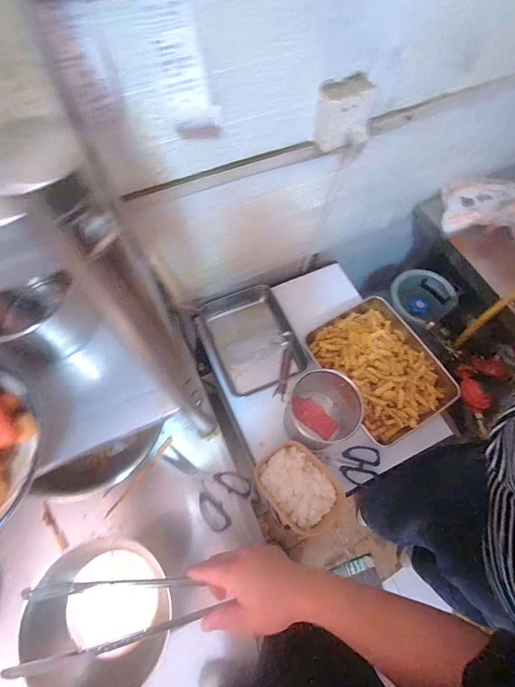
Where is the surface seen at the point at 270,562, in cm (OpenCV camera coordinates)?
(1.6, 26.9, 41.5)

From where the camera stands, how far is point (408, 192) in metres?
0.904

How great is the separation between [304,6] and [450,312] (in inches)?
32.21

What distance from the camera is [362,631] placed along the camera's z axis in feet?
1.187

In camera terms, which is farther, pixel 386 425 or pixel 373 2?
pixel 386 425

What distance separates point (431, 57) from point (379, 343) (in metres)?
0.528

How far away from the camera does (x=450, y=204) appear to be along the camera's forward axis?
88.8cm

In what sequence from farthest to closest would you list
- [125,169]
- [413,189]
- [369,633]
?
1. [413,189]
2. [125,169]
3. [369,633]

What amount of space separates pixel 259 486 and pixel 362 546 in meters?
0.883

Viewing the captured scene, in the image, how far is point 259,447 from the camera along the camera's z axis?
73.5 centimetres

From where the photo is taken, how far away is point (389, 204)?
932 millimetres

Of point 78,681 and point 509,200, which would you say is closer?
point 78,681

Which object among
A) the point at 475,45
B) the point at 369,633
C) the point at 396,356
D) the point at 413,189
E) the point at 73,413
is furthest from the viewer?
the point at 413,189

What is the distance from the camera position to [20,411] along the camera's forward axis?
386 millimetres

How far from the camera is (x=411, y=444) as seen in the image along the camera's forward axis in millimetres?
819

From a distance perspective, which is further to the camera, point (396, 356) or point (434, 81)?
point (396, 356)

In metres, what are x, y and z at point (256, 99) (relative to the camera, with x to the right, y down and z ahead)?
(-0.002, -0.359, 0.497)

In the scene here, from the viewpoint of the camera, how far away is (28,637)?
1.354 feet

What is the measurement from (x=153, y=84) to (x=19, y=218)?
38.6cm

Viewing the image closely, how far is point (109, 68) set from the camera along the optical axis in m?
0.380

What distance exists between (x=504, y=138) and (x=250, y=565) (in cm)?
149.6

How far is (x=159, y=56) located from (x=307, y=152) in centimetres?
30.3

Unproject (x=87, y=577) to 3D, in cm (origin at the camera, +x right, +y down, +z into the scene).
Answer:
(-23.8, 32.9, 47.5)
